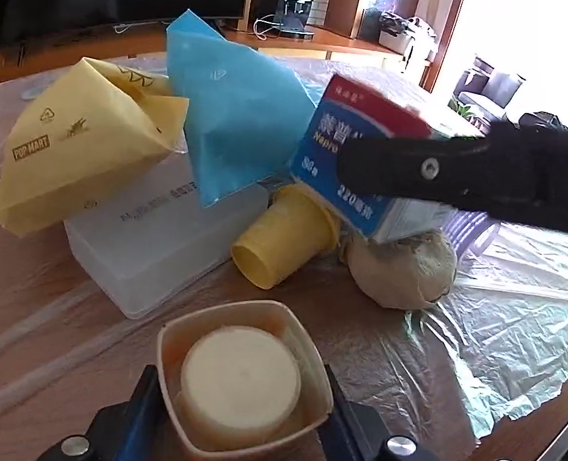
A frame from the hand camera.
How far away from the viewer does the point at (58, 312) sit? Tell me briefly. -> Roughly 11.8cm.
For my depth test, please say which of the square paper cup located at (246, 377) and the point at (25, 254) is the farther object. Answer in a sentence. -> The point at (25, 254) is deeper.
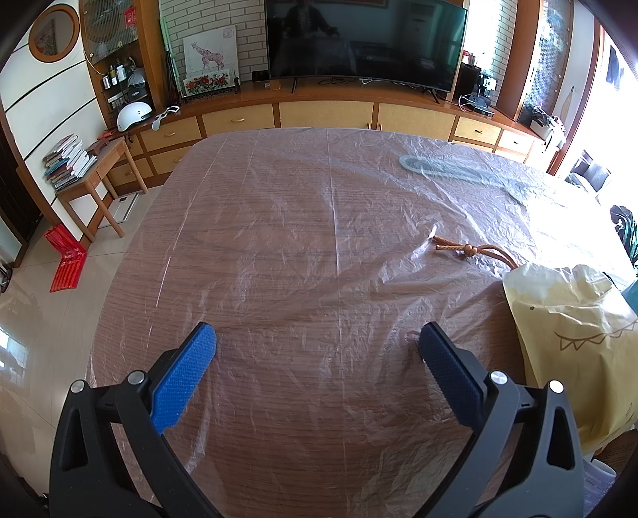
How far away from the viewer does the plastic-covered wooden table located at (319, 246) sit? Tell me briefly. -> Roughly 13.4cm.
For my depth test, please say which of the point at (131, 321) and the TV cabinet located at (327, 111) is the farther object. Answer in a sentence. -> The TV cabinet located at (327, 111) is deeper.
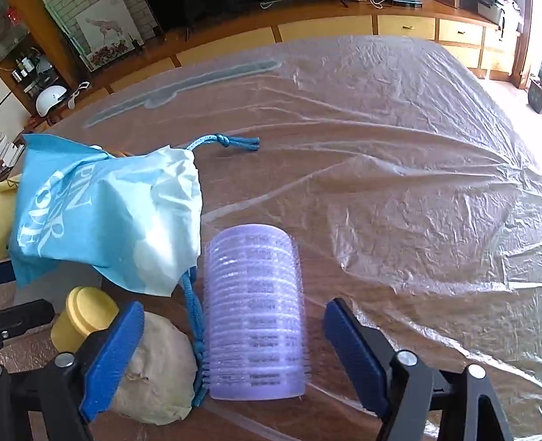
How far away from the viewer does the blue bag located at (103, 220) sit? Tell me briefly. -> Roughly 10.8cm.
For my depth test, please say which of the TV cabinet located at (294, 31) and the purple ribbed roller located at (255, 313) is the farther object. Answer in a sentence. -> The TV cabinet is deeper.
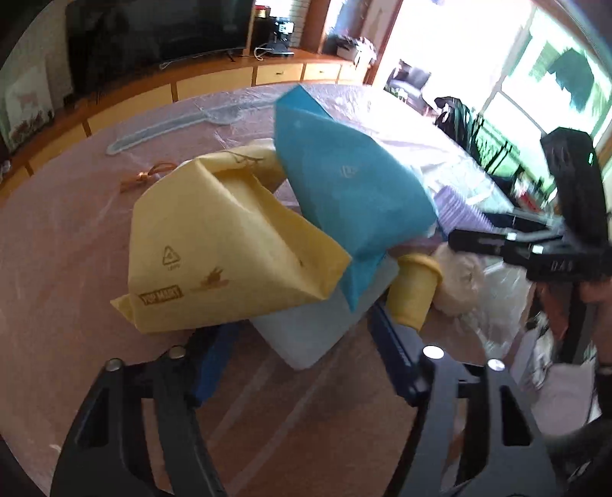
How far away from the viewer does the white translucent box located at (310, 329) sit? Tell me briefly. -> Roughly 9.7cm.
